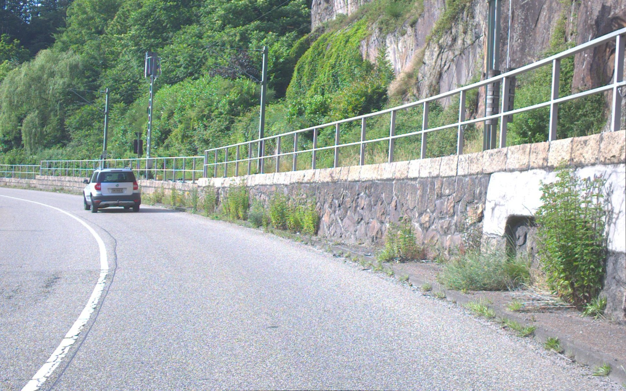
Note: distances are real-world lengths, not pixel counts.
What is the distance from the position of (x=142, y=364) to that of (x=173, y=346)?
3.04 feet

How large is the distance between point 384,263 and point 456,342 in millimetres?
7386

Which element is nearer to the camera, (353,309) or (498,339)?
(498,339)

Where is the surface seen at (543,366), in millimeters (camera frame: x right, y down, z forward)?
(1846, 1381, 8867)

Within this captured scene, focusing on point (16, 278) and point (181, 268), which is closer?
point (16, 278)

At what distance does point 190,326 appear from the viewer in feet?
37.3

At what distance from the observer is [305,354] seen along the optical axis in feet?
31.3

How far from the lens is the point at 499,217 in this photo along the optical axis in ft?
48.3

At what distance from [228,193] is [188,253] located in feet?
55.4

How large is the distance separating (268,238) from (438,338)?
15.4 metres

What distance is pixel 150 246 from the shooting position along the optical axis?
23.3 metres

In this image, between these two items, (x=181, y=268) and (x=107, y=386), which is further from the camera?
(x=181, y=268)

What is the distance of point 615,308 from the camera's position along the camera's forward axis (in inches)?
418

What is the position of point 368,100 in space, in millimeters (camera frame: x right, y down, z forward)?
(2799, -4368, 53829)

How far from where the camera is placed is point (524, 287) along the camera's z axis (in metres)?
13.2

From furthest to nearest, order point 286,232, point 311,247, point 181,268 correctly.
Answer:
point 286,232
point 311,247
point 181,268

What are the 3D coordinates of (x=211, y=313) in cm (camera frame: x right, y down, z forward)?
(-110, 134, 1234)

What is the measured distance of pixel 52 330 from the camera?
11189mm

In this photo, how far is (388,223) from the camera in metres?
20.9

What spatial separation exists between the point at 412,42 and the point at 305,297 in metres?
50.3

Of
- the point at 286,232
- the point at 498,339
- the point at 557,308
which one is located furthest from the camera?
the point at 286,232

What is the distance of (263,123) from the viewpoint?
6632 cm

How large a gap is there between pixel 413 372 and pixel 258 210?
67.2 feet
